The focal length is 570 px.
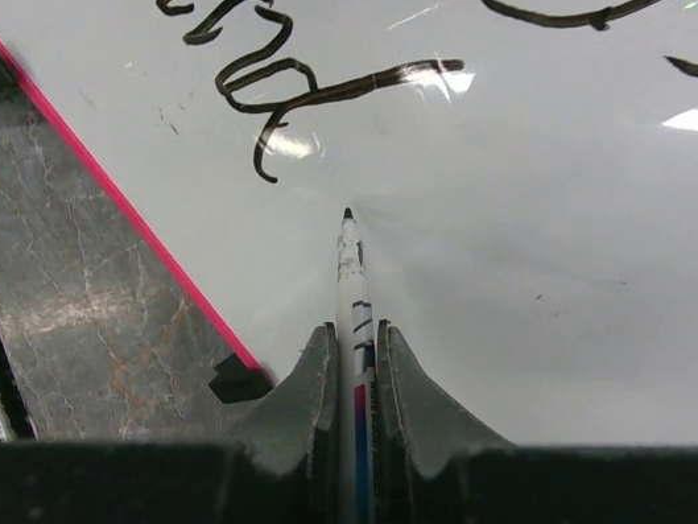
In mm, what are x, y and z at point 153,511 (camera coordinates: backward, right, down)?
(-32, -11, 14)

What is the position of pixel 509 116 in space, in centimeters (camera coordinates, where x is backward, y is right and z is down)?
(-16.3, 4.6, -4.2)

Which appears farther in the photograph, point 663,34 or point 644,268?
point 644,268

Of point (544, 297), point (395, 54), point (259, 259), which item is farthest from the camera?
point (259, 259)

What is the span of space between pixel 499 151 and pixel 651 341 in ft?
0.263

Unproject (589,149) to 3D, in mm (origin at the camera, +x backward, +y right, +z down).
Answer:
(-160, 68, -32)

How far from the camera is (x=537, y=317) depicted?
7.54 inches

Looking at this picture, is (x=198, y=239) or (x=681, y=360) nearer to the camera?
(x=681, y=360)

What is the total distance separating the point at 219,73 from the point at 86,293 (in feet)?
0.417

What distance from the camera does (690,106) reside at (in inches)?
5.74

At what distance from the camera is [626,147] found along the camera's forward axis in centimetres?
15.6

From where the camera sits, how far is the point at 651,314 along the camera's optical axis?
0.177 metres

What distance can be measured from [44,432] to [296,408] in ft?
0.739

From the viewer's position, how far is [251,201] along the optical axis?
0.687 ft

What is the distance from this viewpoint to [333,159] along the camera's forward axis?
0.190 meters

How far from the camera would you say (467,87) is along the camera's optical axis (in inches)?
6.43

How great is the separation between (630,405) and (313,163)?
13.9cm

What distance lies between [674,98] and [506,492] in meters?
0.148

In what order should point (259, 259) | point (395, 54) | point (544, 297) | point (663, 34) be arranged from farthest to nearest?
point (259, 259), point (544, 297), point (395, 54), point (663, 34)

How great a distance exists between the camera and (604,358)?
19.0 cm

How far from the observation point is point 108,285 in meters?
0.259

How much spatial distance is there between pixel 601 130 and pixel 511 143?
2.5 cm

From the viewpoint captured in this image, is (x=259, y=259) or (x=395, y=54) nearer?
(x=395, y=54)
